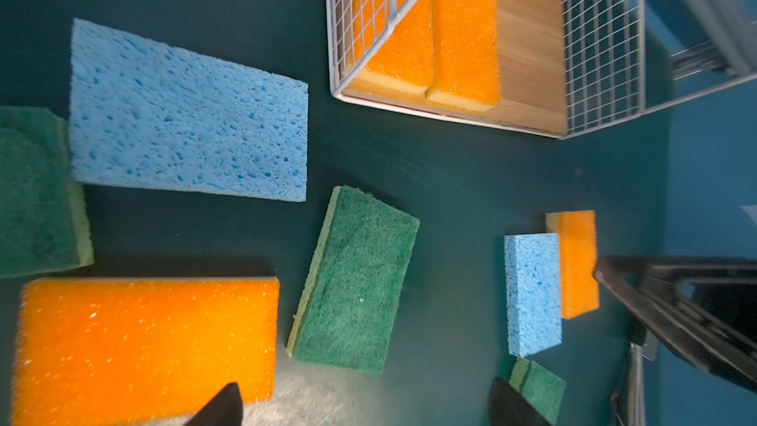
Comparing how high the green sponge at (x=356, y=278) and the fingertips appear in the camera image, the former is higher.
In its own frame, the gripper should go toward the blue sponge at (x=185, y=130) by 10.1 cm left and 5.7 cm up.
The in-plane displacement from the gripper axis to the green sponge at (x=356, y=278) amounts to 0.7 cm left and 3.7 cm down.
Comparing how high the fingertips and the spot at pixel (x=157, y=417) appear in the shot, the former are higher.
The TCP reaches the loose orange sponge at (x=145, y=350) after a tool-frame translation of 11.8 cm left, 3.8 cm down and 4.3 cm forward.
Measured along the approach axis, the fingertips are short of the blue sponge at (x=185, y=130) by 10.0 cm.
